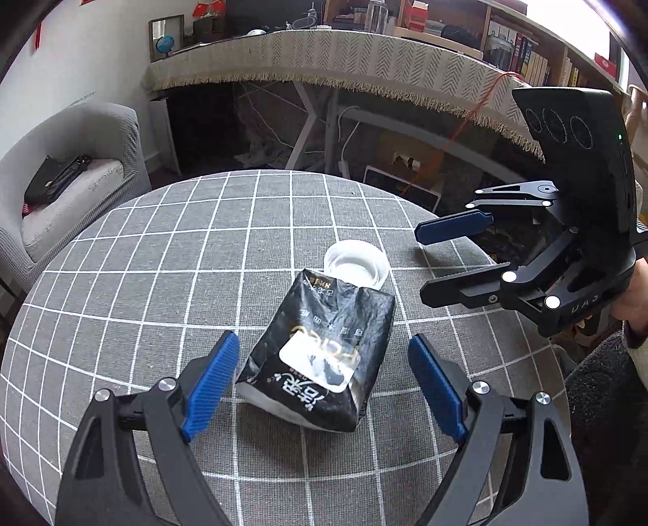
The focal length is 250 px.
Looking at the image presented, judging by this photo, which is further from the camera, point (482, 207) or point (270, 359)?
point (482, 207)

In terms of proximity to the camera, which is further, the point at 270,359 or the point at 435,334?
the point at 435,334

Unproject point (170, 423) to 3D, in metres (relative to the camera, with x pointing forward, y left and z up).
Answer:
(0.051, 0.043, -0.044)

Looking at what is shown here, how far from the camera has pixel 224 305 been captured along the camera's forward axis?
0.136 m

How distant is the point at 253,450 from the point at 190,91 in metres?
1.466

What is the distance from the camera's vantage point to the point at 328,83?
0.565 meters

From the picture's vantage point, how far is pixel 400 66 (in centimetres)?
44.2

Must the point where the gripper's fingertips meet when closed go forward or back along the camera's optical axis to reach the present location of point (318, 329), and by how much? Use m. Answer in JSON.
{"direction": "back", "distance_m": 0.027}

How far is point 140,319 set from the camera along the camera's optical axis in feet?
0.401

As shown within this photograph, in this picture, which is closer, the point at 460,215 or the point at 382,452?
the point at 382,452

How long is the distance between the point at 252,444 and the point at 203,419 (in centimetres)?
3.7

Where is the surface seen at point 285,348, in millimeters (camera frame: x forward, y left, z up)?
(95, 14, -32)

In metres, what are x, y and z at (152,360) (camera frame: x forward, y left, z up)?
(0.108, 0.094, -0.051)

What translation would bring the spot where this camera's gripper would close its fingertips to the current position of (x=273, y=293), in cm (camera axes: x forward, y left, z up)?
(1.4, 2.8, 2.0)

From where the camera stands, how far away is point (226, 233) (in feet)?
0.572

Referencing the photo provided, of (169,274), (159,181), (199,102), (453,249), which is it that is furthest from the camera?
(159,181)

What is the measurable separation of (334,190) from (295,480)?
216 millimetres

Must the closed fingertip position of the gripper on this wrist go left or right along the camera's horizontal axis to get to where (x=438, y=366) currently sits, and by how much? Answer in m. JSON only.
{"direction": "right", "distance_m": 0.045}

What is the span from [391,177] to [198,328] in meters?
0.966

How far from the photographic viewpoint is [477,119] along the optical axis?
43.6 cm

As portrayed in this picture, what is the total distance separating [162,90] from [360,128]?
106.3 centimetres

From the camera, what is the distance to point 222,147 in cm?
134.6

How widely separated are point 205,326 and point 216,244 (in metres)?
0.064

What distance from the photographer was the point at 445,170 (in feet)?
2.763

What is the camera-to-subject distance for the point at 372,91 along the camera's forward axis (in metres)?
0.528

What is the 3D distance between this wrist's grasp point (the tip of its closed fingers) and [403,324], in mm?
48

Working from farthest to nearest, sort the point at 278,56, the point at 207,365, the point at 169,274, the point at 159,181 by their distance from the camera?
1. the point at 159,181
2. the point at 278,56
3. the point at 169,274
4. the point at 207,365
